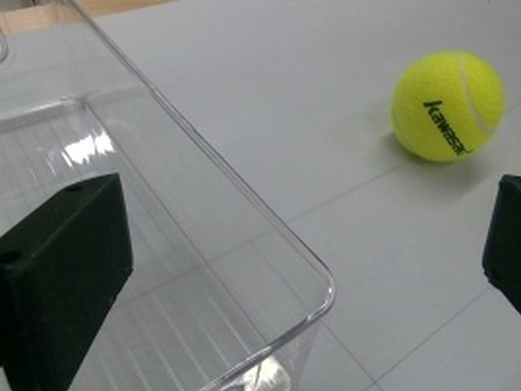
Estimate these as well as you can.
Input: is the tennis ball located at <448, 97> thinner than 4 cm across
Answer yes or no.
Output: no
